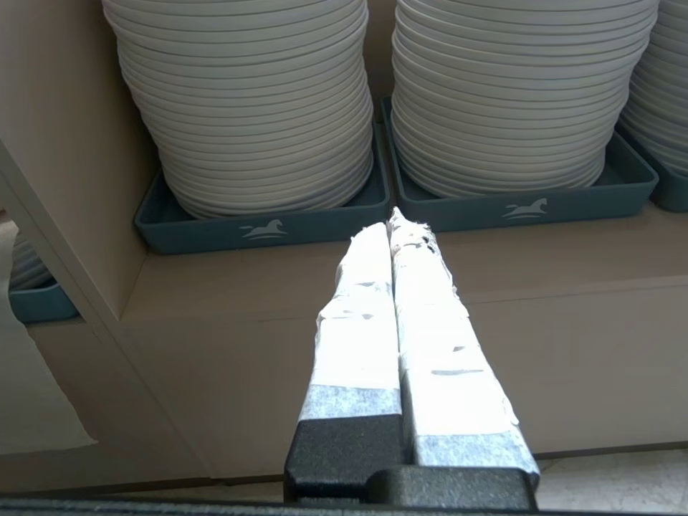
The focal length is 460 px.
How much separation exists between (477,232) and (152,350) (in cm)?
32.4

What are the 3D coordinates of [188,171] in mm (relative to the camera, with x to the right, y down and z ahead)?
(-143, -79, 424)

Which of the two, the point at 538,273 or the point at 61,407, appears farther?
the point at 61,407

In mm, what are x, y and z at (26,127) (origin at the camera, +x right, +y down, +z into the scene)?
(-215, -88, 313)

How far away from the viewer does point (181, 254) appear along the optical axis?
460 mm

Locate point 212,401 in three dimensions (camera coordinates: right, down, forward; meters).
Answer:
(-0.136, 0.149, 0.476)

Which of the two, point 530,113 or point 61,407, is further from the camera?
point 61,407

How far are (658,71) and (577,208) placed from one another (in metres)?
0.16

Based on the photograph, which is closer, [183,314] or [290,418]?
[183,314]

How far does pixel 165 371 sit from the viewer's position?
444mm

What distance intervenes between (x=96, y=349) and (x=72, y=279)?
0.278 ft

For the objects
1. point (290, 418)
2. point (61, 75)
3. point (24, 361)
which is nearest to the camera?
point (61, 75)

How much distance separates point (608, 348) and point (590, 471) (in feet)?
0.71

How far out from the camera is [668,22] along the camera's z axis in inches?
16.03

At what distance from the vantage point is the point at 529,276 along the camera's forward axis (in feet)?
1.31

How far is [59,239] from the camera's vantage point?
34.5 centimetres

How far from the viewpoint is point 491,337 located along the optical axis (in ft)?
1.39

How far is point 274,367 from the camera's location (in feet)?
1.45

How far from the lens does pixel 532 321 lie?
0.41 metres

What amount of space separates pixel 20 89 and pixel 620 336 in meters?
0.53

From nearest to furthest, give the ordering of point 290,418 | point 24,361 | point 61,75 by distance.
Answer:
point 61,75 → point 24,361 → point 290,418

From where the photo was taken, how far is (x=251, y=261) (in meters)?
0.44

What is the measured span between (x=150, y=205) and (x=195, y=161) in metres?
0.09
